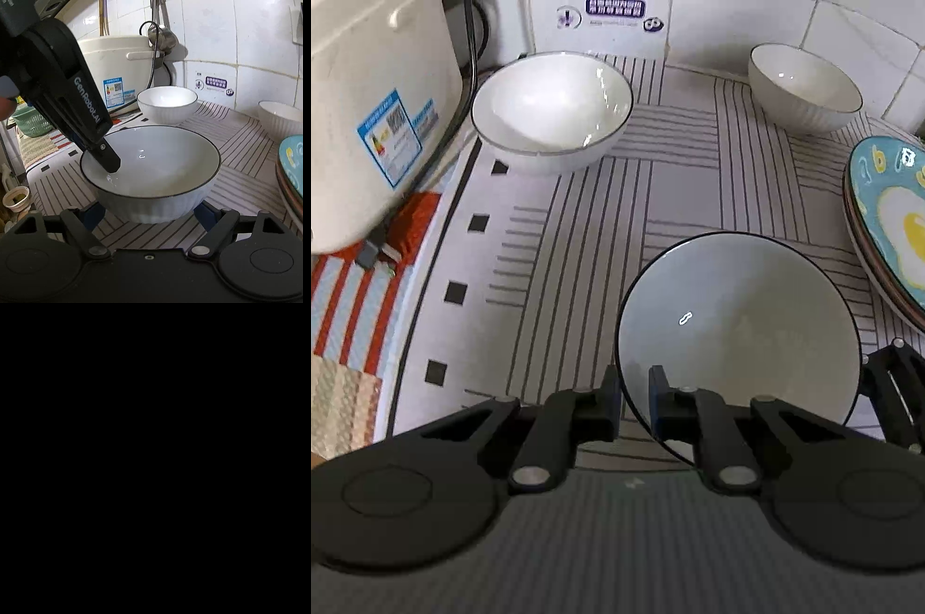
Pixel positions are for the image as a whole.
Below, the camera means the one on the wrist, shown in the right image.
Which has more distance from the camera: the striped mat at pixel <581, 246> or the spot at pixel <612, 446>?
the striped mat at pixel <581, 246>
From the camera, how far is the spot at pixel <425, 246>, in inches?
Close to 9.5 in.
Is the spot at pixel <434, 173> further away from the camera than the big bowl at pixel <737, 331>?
Yes.
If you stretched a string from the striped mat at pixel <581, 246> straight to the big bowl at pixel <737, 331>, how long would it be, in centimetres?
I get 11.8 cm.
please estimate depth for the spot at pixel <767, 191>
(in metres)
It's about 0.257 m away.
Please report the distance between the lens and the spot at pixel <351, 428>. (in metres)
Its depth is about 0.192 m.
